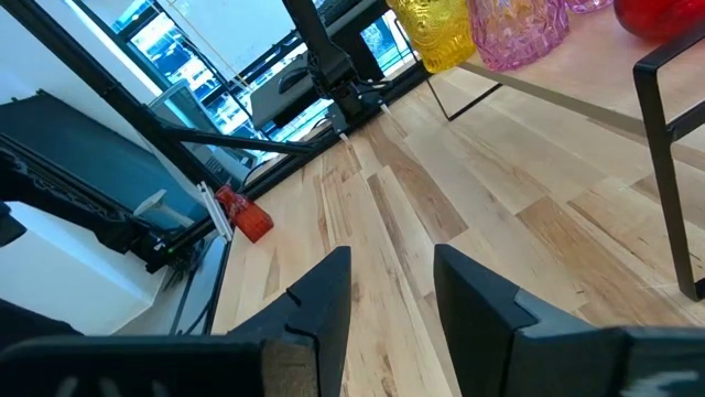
- During a right-to-left gripper sweep in the camera's view, is the pink vase @ [520, 27] reached after or before the gripper's present spot?
- Before
- Is pulling the red vase @ [657, 20] to the left in the photo a way to move it away from the pink vase @ [520, 27]?
- No
- If I put my fingers on the left side of the yellow vase @ [434, 20], from the camera's view, are they between the yellow vase @ [434, 20] and the red vase @ [657, 20]?
- No
